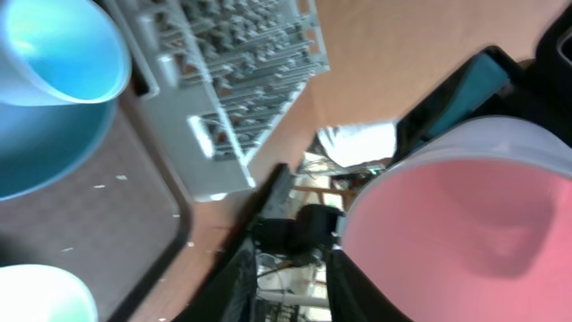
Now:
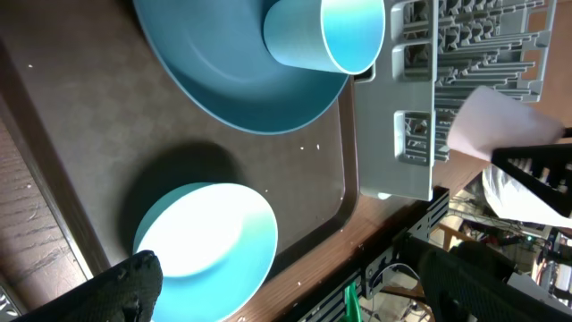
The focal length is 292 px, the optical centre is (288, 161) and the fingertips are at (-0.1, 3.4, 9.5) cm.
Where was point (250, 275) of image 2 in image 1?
out of view
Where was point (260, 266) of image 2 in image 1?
out of view
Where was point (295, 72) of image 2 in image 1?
[43, 111]
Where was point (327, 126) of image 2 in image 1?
[125, 152]
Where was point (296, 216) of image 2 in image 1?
[125, 256]
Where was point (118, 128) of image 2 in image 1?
out of view
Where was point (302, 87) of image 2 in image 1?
[61, 124]
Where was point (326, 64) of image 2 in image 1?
[54, 100]
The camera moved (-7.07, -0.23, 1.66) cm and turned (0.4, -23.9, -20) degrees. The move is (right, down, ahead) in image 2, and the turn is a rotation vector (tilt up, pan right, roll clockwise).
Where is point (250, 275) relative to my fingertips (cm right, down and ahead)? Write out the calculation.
Match in image 1: out of view, so can't triangulate
Depth by eye: about 26.5 cm
Right of the camera = (x - centre x) * depth / focal length = (250 - 288) * 26.5 / 292 = -3.4 cm
Down from the camera = (y - centre y) * depth / focal length = (275 - 161) * 26.5 / 292 = 10.3 cm
Offset = (right, down, depth) - fingertips = (-3.4, 10.3, 26.5) - (-0.1, 3.4, 9.5) = (-3.3, 6.9, 17.0) cm
Between the fingers? no
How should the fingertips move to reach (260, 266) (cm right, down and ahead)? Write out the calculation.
Match in image 1: out of view, so can't triangulate
Depth by eye: about 26.4 cm
Right of the camera = (x - centre x) * depth / focal length = (260 - 288) * 26.4 / 292 = -2.5 cm
Down from the camera = (y - centre y) * depth / focal length = (266 - 161) * 26.4 / 292 = 9.5 cm
Offset = (right, down, depth) - fingertips = (-2.5, 9.5, 26.4) - (-0.1, 3.4, 9.5) = (-2.4, 6.1, 16.9) cm
Between the fingers? no
